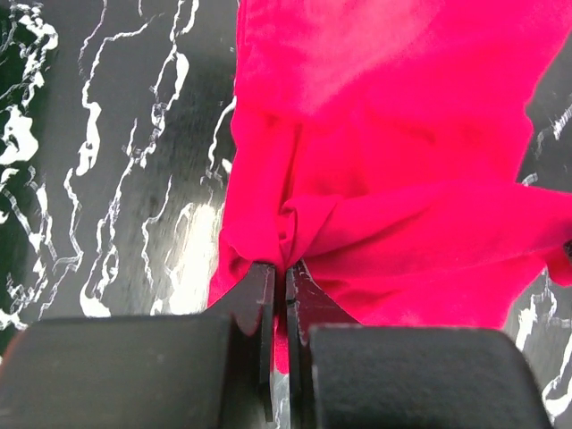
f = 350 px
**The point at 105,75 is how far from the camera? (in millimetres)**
251 mm, roughly.

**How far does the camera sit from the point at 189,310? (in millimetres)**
Its depth is about 257 mm.

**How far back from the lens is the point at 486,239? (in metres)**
0.149 m from the camera.

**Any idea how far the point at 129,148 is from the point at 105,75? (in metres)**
About 0.056 m apart.

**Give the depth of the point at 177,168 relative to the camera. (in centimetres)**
About 25.3 cm.

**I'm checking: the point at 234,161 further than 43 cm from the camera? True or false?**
false

